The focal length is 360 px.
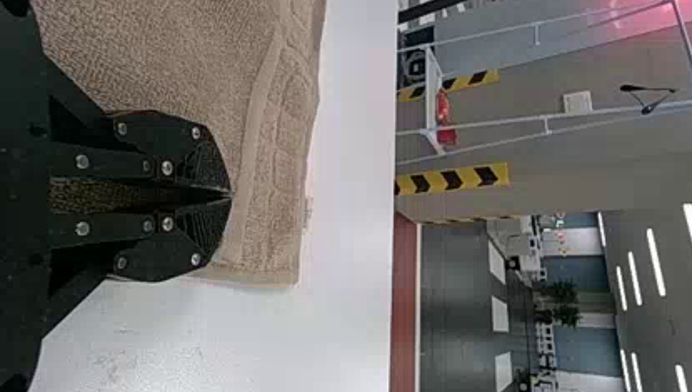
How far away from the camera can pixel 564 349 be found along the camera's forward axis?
10822 millimetres

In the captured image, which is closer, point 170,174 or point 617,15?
point 170,174

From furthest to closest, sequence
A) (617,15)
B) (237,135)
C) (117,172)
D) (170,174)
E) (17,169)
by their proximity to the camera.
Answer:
(617,15), (237,135), (170,174), (117,172), (17,169)

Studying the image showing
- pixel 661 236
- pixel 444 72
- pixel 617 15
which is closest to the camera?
pixel 617 15

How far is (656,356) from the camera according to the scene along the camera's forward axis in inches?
281.22

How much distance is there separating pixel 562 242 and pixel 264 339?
12.663m

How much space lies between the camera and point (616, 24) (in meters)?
1.817

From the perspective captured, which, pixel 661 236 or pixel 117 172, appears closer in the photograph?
pixel 117 172

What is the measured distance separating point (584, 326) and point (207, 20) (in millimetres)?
13385

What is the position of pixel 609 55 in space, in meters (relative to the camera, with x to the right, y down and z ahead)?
(1.398, -0.744, 1.873)

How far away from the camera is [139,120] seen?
0.141 m

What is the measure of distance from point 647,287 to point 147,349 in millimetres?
9614

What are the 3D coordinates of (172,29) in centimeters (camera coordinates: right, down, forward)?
(-9.3, -8.9, 19.3)

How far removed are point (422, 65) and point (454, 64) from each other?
23.6 cm

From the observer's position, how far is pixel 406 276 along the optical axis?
2729mm

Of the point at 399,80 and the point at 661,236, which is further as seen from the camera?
the point at 661,236

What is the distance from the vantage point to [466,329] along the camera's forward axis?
13.681 ft

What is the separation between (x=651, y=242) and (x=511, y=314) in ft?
9.571

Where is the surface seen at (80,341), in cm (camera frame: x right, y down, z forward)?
(-10.5, 5.8, 14.5)

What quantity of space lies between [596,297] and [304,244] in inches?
517.10

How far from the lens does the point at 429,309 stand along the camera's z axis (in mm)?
3166

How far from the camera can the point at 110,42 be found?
6.48 inches

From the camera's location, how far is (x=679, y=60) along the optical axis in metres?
1.700
